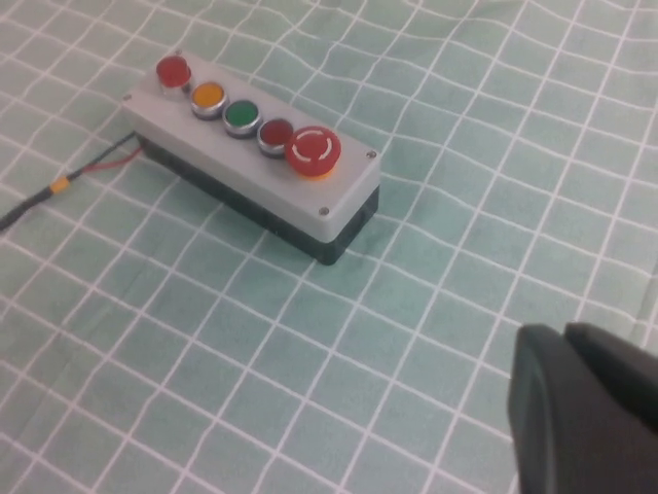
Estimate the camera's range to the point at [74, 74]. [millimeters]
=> 601 mm.
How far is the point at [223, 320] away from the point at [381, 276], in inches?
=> 5 in.
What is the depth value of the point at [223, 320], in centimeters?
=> 46 cm.
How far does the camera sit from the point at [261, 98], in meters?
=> 0.48 m.
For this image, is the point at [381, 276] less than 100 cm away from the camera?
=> Yes.
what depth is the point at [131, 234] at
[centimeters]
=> 51 cm.
